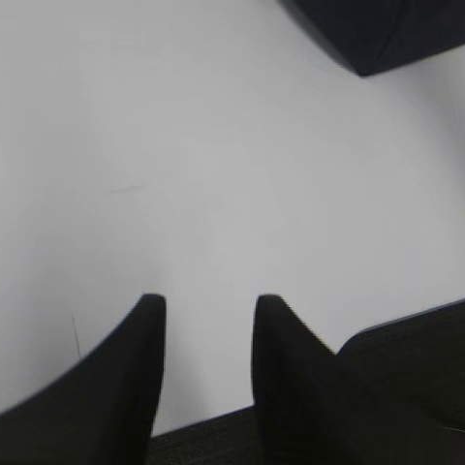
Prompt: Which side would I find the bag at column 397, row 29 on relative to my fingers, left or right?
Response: right

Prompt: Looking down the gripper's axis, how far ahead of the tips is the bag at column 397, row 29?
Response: 0.329 meters

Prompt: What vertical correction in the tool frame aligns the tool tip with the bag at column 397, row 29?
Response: up by 0.074 meters

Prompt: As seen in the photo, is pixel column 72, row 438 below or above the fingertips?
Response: below

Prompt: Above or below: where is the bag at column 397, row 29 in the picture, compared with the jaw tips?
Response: above

